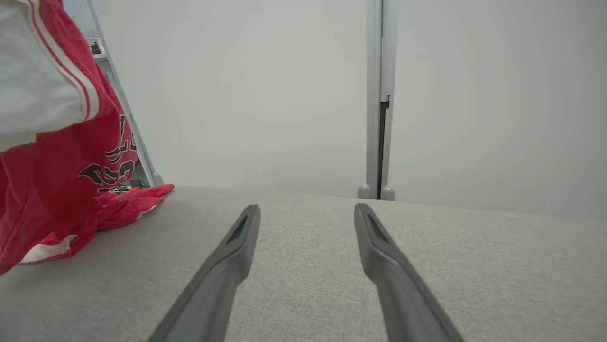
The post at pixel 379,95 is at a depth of 64.0 cm.
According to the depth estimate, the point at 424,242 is 29.5 cm from the camera.
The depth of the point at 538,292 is 21.1 cm.
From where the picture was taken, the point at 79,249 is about 36.5 cm away.
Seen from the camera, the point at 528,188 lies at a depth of 59.3 cm.
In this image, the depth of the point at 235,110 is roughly 81.7 cm.
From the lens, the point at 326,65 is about 65.0 cm away.
